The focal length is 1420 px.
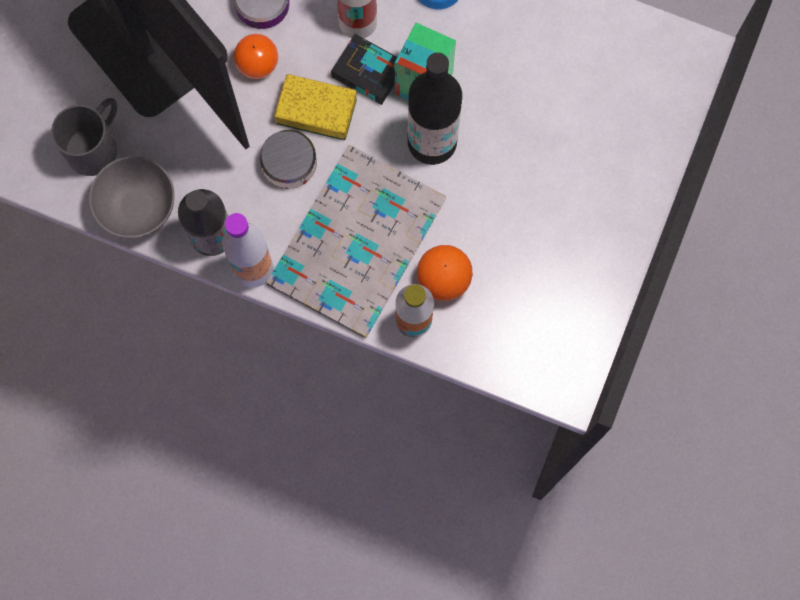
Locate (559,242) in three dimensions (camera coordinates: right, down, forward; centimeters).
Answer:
(24.0, -8.6, 213.7)

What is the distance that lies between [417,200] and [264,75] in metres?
0.30

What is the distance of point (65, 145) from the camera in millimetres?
2157

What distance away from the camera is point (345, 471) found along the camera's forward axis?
2.88m

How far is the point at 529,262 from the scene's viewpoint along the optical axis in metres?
2.13

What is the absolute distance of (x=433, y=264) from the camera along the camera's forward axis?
2.05 meters

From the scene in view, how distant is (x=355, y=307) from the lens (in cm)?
209.8

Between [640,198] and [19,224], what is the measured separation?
144.0cm

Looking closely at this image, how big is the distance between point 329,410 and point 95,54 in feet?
3.24

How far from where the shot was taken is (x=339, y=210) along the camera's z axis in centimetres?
213.4

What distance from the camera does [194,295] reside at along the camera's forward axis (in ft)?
9.72

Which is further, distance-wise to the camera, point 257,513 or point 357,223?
point 257,513

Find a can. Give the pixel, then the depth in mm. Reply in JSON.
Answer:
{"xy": [288, 159], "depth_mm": 2131}

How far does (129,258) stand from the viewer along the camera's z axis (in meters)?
2.98

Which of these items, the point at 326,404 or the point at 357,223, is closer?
the point at 357,223

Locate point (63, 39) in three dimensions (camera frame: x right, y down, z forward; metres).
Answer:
(-0.524, -0.405, 2.214)

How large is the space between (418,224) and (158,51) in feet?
1.60
